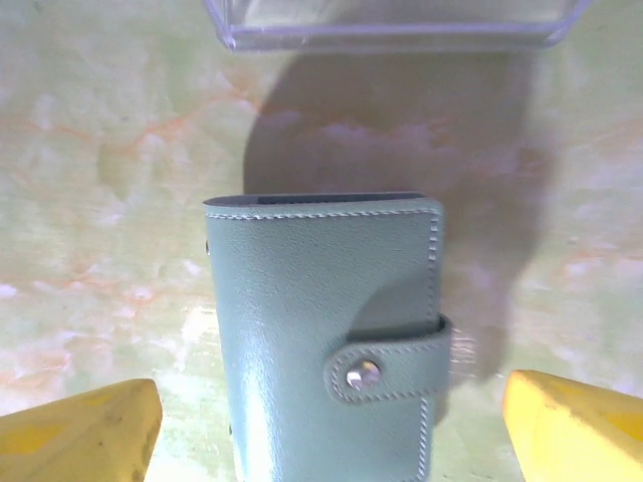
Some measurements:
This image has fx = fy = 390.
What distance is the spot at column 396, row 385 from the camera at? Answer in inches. 4.8 inches
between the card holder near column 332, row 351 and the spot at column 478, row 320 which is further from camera the spot at column 478, row 320
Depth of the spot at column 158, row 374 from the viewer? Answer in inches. 6.3 inches
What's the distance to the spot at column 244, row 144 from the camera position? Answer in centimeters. 13.3 centimeters
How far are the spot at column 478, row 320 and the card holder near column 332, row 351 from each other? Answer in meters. 0.059 meters
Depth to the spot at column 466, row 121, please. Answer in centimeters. 12.5 centimeters
